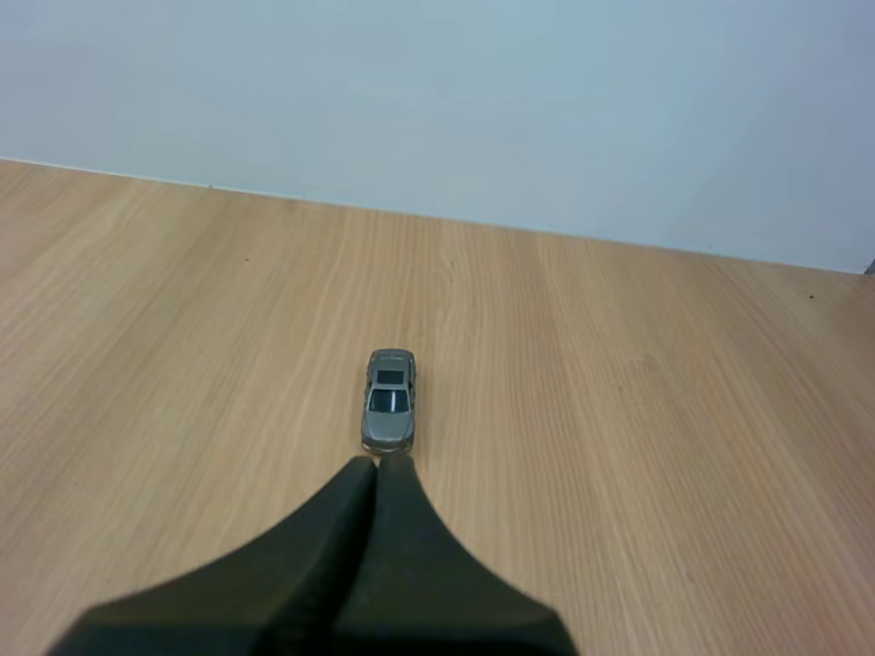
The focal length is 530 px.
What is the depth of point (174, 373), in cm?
28.2
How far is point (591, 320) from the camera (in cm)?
37.5
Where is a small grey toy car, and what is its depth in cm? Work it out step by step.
Location: (390, 390)
Edge pixels: (365, 401), (412, 402)
Size in the image = √((412 - 365)² + (402 - 401)²) = 47 px
Actual size ≈ 2.4 cm
Distance from the camera = focal length · actual size / size in the image = 530 · 2.4 / 47 = 27.1 cm
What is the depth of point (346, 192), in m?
0.455
